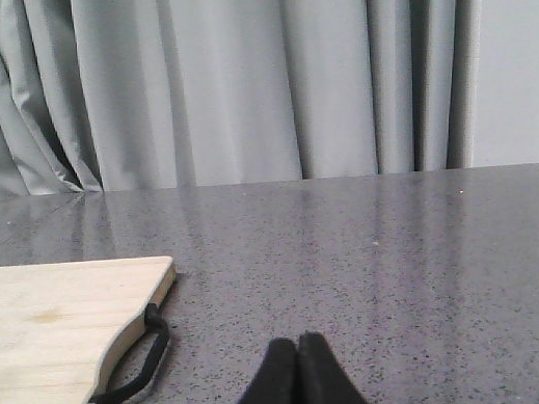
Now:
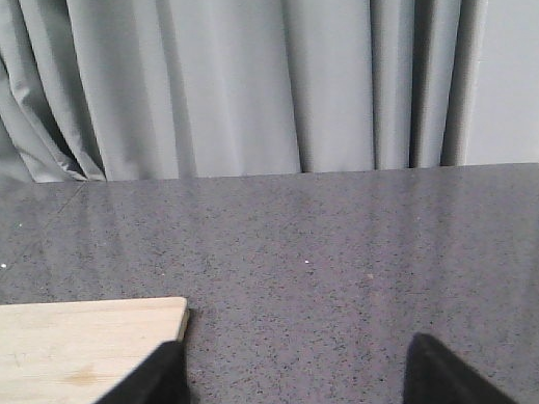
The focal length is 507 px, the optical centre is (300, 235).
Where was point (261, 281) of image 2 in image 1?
[256, 251]
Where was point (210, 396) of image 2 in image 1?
[192, 337]
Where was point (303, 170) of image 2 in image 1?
[305, 177]
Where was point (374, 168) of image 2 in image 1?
[378, 173]
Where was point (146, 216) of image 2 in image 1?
[140, 212]
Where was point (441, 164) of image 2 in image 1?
[447, 167]
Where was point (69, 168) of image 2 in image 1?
[65, 179]
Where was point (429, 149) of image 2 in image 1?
[434, 152]
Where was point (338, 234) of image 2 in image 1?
[340, 216]
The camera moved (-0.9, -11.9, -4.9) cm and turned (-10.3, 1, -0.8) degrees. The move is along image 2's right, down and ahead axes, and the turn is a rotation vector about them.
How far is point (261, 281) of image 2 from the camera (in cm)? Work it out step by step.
In image 1: (256, 251)
Lens distortion: small
Without the rotation = (256, 251) rotated by (10.3, -1, 0.8) degrees = (247, 159)
Disparity in y = 159 - 281 = -122 px
Pixels from centre = 159 - 235 = -76 px
Depth = (focal length * move down - pixels from centre * move ahead) / disparity = (507 * (-11.9) - (-76) * (-4.9)) / (-122) = (-6033.3 - 372.4) / (-122) = -6405.7 / (-122) = 52.5 cm
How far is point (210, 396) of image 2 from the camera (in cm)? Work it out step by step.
In image 1: (192, 337)
Lens distortion: small
Without the rotation = (192, 337) rotated by (10.3, -1, 0.8) degrees = (184, 243)
Disparity in y = 243 - 396 = -153 px
Pixels from centre = 243 - 235 = 8 px
Depth = (focal length * move down - pixels from centre * move ahead) / disparity = (507 * (-11.9) - 8 * (-4.9)) / (-153) = (-6033.3 - (-39.2)) / (-153) = -5994.1 / (-153) = 39.2 cm
